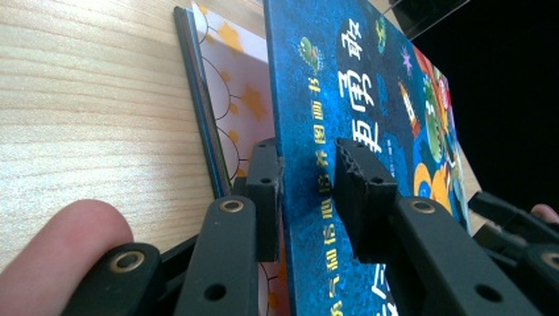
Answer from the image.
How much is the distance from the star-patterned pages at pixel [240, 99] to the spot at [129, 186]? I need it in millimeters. about 77 millimeters
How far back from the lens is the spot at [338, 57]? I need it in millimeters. about 141 millimeters
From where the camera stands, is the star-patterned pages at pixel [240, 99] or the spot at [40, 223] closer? the spot at [40, 223]
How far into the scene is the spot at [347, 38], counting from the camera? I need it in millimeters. about 155 millimeters
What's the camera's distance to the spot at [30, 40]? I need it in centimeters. about 9.2 centimeters
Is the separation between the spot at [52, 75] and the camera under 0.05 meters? no
